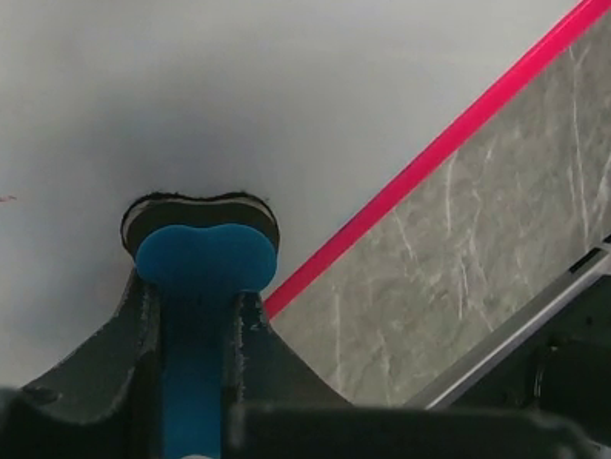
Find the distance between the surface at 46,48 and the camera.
112mm.
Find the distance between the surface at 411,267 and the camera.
376mm.
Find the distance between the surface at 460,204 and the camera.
399mm.
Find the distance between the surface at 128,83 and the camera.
119mm.
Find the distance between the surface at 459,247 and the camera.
400mm.
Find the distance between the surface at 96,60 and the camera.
115mm.
